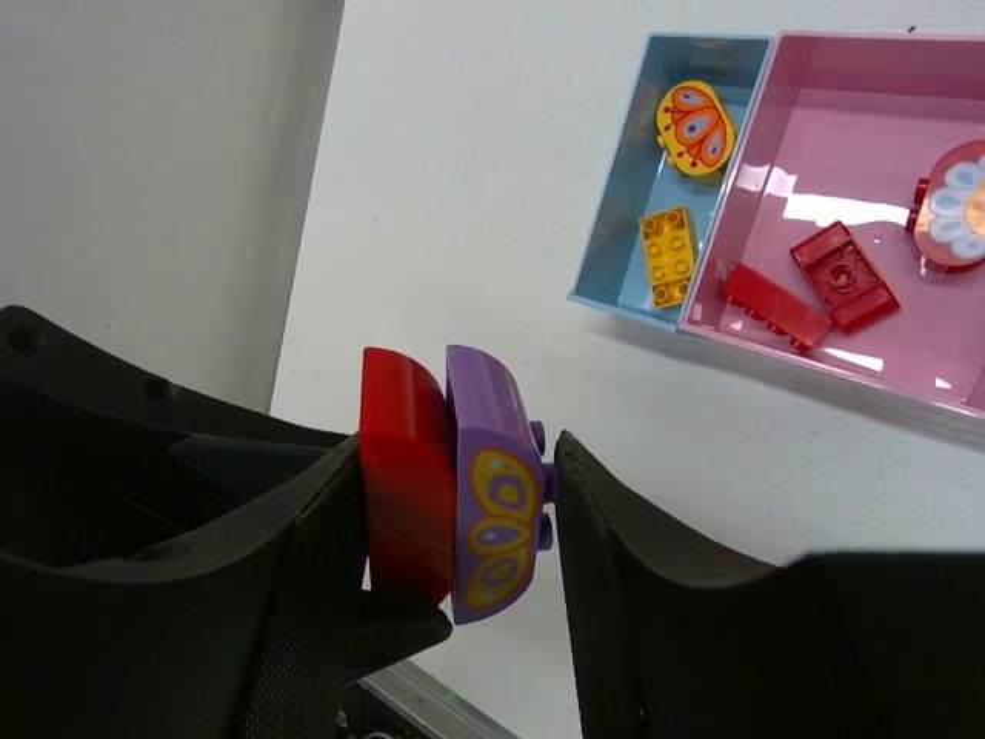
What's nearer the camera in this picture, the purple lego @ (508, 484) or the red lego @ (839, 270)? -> the purple lego
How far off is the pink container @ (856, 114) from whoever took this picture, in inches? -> about 14.1 in
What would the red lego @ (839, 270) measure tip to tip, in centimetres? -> about 6.0 cm
